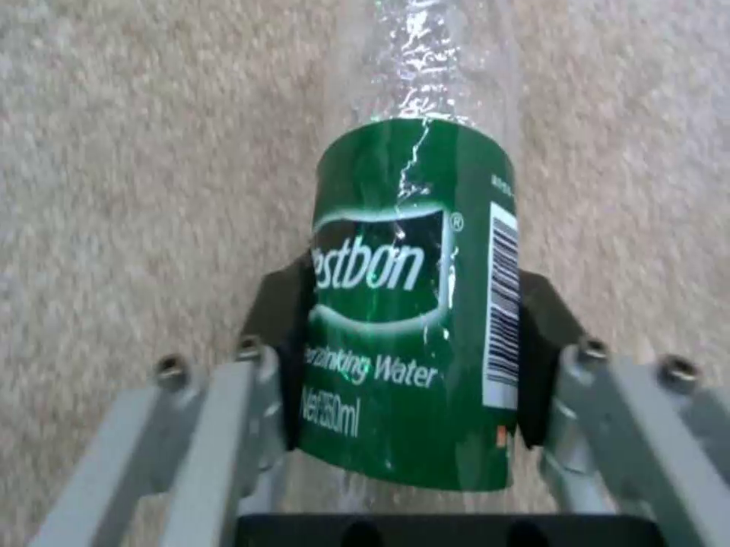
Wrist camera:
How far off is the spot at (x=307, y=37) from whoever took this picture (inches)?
5 in
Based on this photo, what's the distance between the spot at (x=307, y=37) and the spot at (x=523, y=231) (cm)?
10 cm
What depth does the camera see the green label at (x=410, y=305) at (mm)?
84 mm
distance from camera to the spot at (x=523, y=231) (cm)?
15 cm
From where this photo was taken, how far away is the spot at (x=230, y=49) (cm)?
13 cm
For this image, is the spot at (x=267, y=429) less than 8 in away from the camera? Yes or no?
yes
